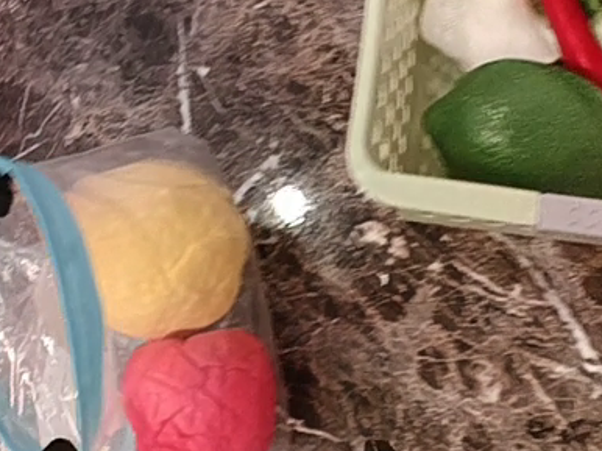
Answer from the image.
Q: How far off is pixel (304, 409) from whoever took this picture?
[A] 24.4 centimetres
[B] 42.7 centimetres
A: [A]
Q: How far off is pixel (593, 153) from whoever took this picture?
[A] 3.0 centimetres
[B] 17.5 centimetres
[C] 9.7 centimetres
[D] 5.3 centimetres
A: [B]
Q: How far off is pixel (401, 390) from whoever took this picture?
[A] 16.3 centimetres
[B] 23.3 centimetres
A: [B]
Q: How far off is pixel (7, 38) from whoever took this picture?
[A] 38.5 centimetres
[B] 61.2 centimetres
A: [A]
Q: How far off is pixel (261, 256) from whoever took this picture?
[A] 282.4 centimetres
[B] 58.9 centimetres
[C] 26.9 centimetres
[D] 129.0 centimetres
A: [C]
